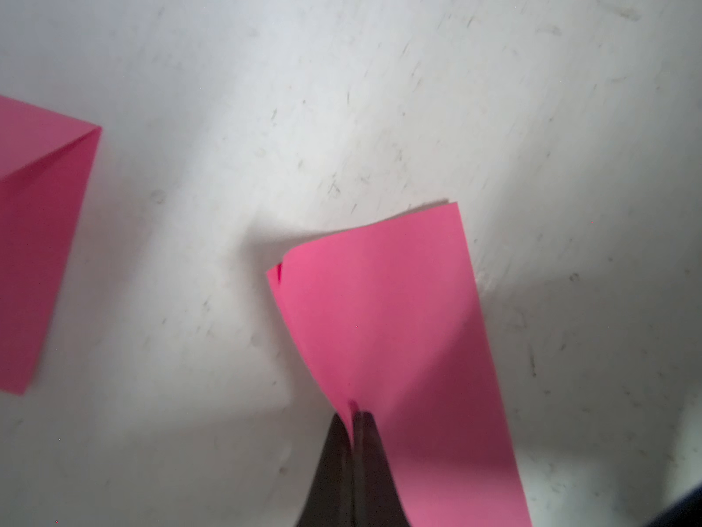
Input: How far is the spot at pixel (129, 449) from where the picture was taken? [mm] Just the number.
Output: 86
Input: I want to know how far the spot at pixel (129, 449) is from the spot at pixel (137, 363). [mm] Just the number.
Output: 23
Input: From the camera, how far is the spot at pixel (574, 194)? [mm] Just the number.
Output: 96
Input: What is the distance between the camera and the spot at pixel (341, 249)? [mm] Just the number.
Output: 88
